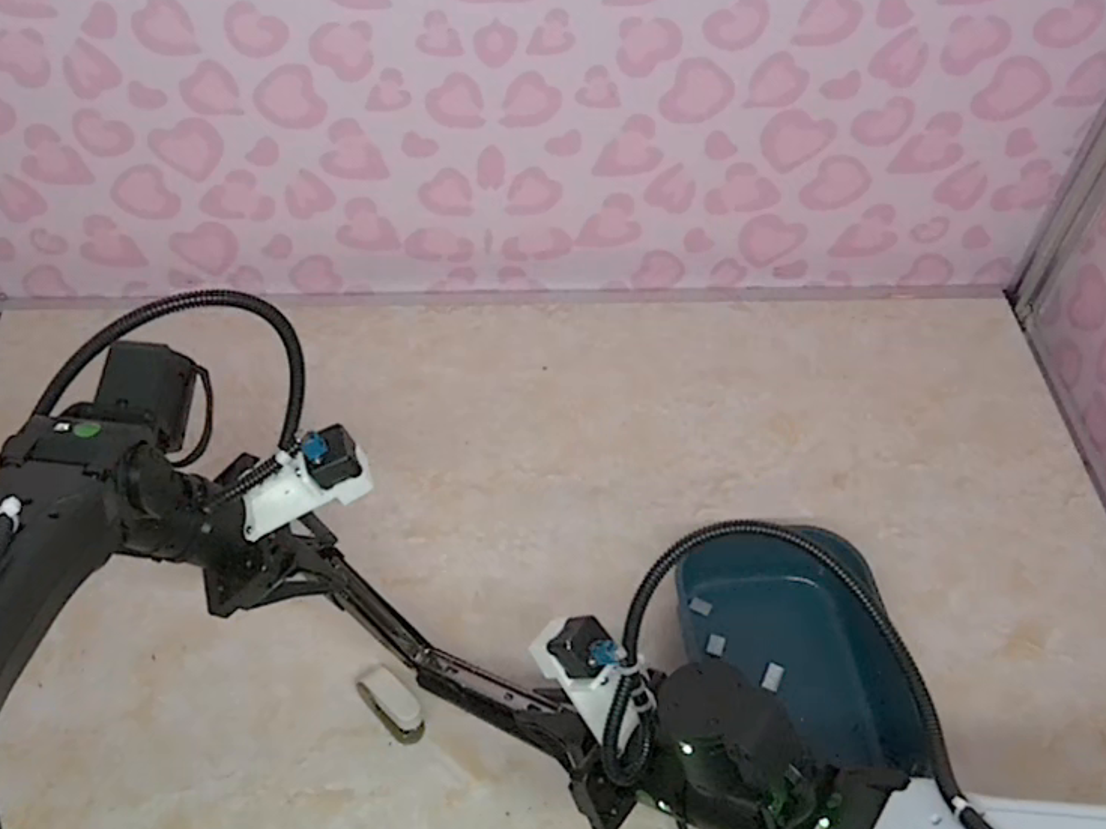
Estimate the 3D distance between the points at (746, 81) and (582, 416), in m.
0.36
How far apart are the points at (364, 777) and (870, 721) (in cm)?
41.3
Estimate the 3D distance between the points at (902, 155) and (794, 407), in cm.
27.5
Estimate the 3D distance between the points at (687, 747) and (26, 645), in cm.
36.8
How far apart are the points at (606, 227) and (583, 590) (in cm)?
40.8
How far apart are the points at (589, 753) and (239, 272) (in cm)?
70.3
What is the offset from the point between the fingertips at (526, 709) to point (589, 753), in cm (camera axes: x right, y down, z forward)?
3.4, 0.4, -8.8
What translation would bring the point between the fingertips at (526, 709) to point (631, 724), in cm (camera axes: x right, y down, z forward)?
6.4, -1.2, -8.1
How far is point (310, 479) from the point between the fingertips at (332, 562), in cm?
13.0
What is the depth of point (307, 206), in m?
1.18
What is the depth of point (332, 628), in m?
0.99
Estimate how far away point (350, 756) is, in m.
0.91
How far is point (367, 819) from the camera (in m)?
0.88
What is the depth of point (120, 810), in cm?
88.6
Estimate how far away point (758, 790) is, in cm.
64.9
